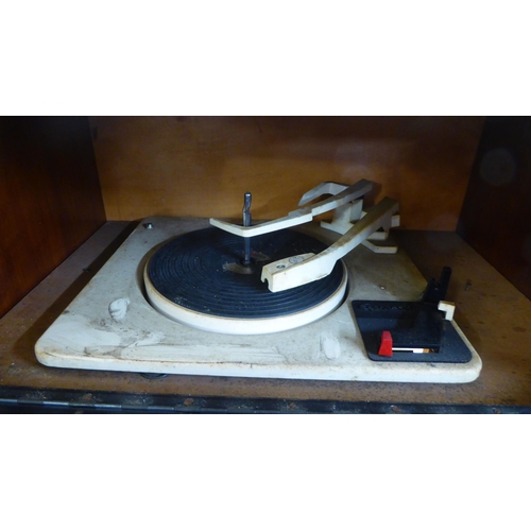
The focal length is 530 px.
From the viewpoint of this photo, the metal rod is 52.5 cm away.
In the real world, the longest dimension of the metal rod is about 7.2 cm.
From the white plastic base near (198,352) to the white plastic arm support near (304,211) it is 19.0 cm.
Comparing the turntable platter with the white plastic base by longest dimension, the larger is the white plastic base.
